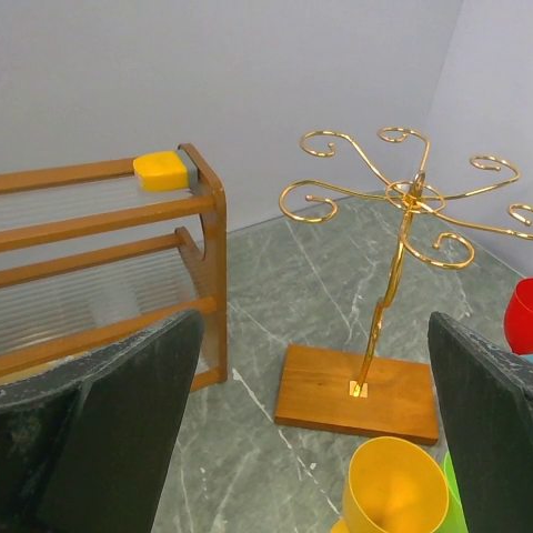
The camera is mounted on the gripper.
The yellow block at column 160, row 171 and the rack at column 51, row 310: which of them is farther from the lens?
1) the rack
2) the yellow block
1) the rack
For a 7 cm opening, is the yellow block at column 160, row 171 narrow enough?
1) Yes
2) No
1) Yes
